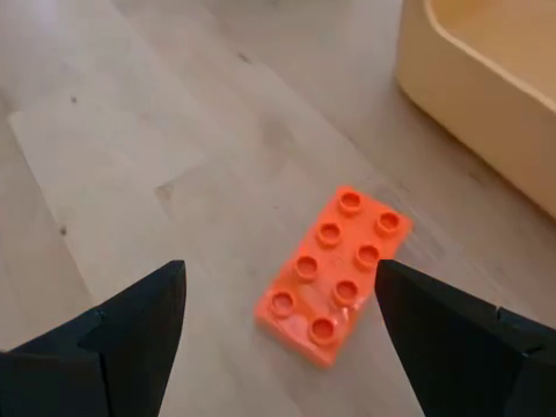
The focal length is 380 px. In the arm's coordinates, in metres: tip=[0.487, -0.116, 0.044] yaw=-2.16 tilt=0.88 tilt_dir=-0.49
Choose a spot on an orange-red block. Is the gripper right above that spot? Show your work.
Orange-red block: pixel (311, 302)
Spot straight below the gripper: (284, 297)
Error right in the picture ≈ 0.009 m
Error up in the picture ≈ -0.001 m
Picture right, in the arm's axes = (cos(yaw), sin(yaw)) = (cos(-2.16), sin(-2.16)) = (-0.556, -0.831)
Picture up, in the arm's axes = (-sin(yaw), cos(yaw)) = (0.831, -0.556)
Move = error right · picture right + error up · picture up = 0.009 · (-0.556, -0.831) + (-0.001) · (0.831, -0.556) = (-0.006, -0.007) m
Target = tip + move = (0.487, -0.116) + (-0.006, -0.007) = (0.481, -0.123) m
Length of the move = √((-0.006)² + (-0.007)²) = 0.009 m
Lined up (within 0.02 m)? 0.009 < 0.02, so yes
